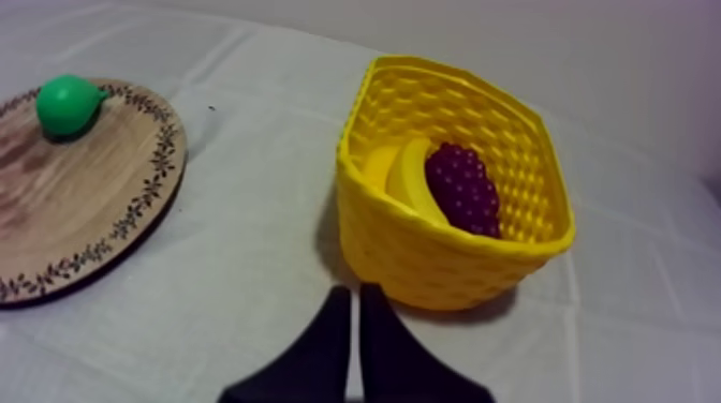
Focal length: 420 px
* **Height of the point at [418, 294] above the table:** 0.030 meters
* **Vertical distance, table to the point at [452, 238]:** 0.103 meters
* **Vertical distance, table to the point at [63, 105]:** 0.038 meters
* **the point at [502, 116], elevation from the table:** 0.084 meters
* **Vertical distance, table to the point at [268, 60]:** 0.000 meters
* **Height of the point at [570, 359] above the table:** 0.000 meters
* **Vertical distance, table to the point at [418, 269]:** 0.061 meters
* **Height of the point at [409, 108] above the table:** 0.057 meters
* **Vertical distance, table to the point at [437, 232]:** 0.104 meters
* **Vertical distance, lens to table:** 0.268 meters
